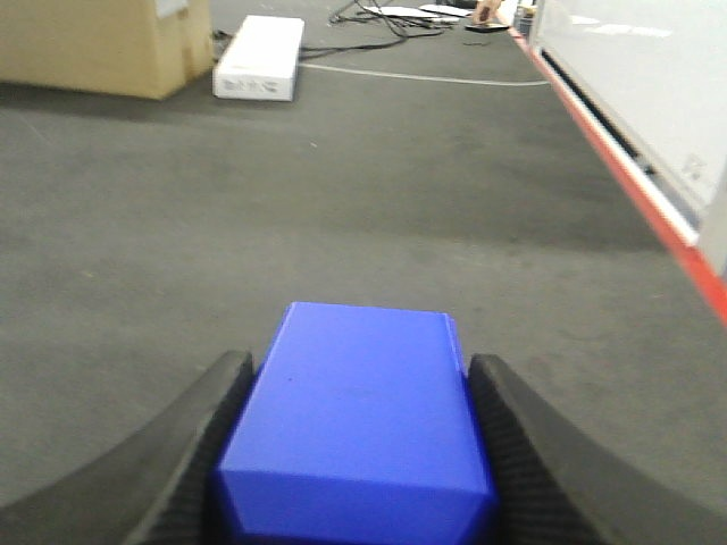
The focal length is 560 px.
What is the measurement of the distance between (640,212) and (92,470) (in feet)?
2.587

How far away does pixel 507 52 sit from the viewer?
157.2 centimetres

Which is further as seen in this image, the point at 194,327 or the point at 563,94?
the point at 563,94

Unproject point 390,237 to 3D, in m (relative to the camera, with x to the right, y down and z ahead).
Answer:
(0.032, -0.018, 0.654)

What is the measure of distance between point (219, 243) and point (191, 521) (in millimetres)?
558

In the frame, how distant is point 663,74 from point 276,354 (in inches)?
34.49

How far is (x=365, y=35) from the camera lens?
166.6 cm

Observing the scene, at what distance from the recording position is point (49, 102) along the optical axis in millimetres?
979

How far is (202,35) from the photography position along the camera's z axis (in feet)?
3.770

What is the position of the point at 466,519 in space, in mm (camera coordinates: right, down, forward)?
(16, 42, 88)

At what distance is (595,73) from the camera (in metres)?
1.123

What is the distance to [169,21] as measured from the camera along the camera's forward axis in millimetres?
1004

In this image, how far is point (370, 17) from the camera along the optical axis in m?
1.933

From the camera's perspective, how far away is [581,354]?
49.9 cm

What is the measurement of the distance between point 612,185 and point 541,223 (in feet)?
0.621

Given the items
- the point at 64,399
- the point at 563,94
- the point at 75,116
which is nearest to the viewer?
the point at 64,399

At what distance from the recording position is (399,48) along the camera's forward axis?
154.0 cm

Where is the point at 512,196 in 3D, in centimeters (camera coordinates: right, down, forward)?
(20.5, -7.7, 77.0)

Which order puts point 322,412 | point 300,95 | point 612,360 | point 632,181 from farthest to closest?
point 300,95, point 632,181, point 612,360, point 322,412

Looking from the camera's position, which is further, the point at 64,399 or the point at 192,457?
the point at 64,399

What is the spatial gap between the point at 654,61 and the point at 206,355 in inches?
30.79

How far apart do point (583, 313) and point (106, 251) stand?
487 mm

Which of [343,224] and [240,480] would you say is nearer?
[240,480]
